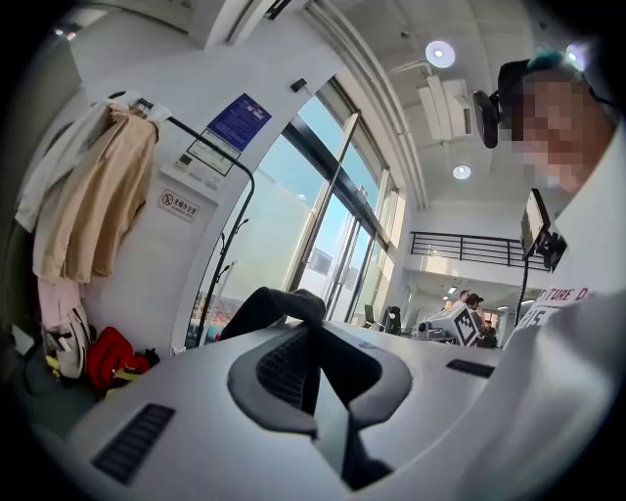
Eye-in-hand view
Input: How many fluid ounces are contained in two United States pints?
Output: 32 US fluid ounces.
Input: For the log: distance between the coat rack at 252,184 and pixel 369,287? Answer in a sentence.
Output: A straight line from the coat rack at 252,184 to pixel 369,287 would be 3.16 m long.
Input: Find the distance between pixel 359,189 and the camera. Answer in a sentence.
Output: The camera depth at pixel 359,189 is 2.34 m.
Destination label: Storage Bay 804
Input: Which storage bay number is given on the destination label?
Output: Storage Bay 804.
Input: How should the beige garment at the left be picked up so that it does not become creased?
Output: Lift it gently by its hanger.
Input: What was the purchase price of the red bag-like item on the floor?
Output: The photograph cannot reveal its price.
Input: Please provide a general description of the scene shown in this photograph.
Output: The photograph shows a bright, white-walled interior with tall windows, seen through a wide-angle lens. Garments hang on a rack at the left, while a person wearing head-mounted equipment stands close by at the right. Other people and equipment are visible in the background, beneath a railed upper level.
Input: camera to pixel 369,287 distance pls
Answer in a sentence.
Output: Pixel 369,287 is at a depth of 3.20 m.
